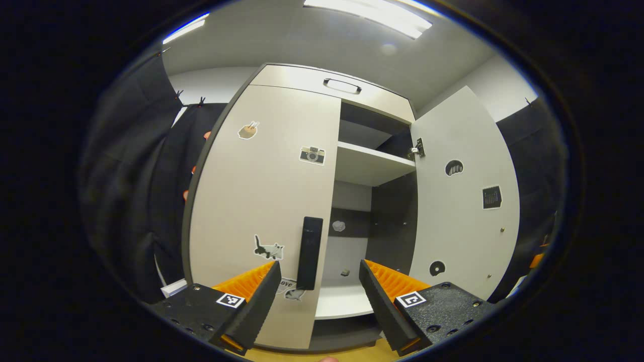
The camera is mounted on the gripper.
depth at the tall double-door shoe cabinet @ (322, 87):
15.1 inches.
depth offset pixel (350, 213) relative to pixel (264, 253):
14.9 inches.
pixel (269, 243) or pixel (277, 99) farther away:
Pixel (277, 99).
